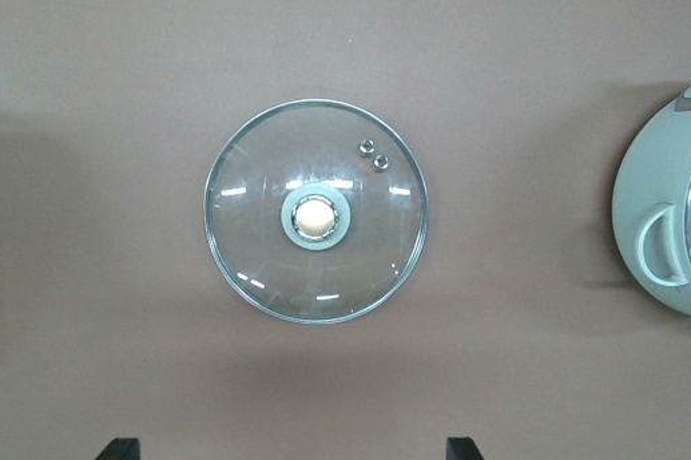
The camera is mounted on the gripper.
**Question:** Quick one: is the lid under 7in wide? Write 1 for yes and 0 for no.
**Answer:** 0

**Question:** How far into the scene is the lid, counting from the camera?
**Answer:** 21.2in

